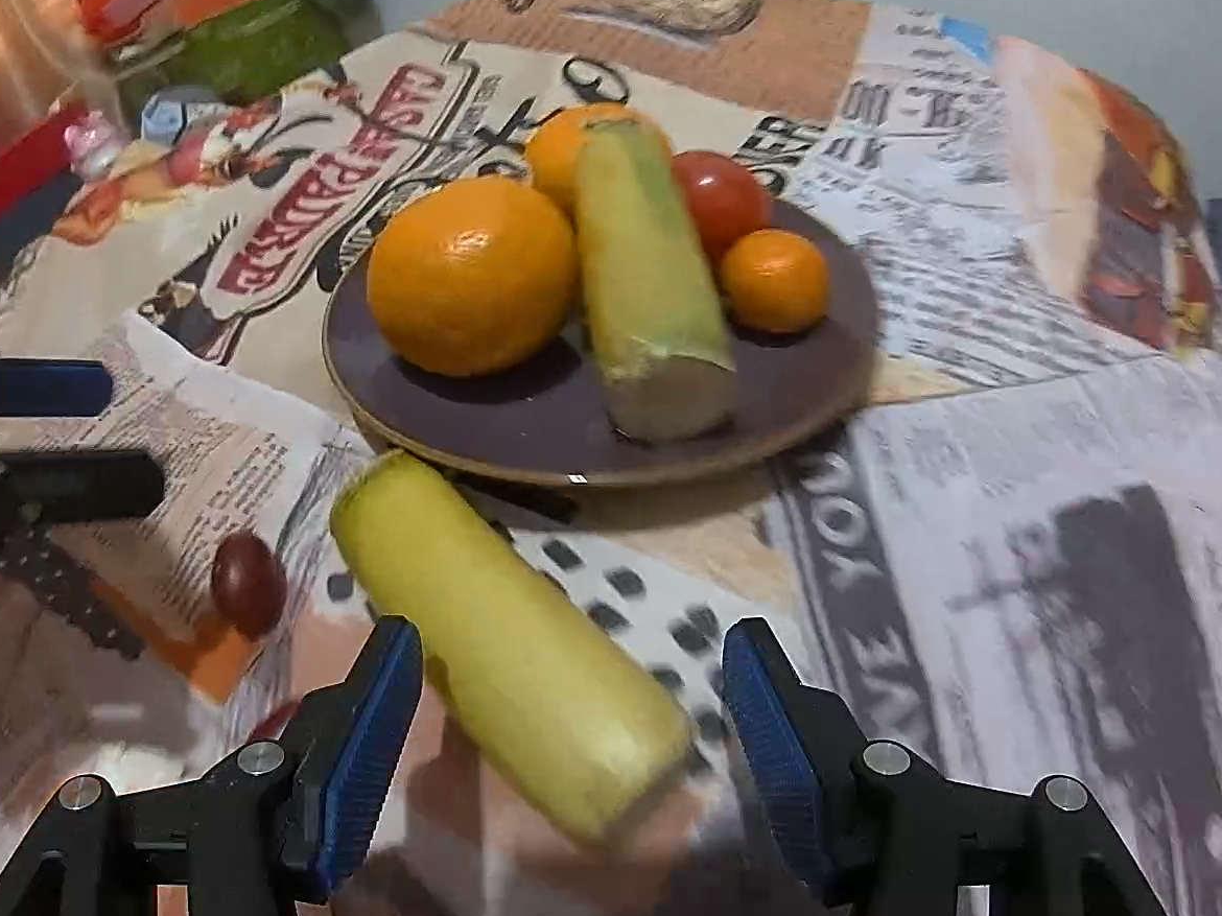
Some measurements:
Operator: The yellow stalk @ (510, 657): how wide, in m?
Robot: around 0.035 meters
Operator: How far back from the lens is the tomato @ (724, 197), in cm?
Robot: around 20.5 centimeters
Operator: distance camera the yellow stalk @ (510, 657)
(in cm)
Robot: around 12.3 centimeters
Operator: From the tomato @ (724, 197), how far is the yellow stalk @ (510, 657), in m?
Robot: around 0.168 meters
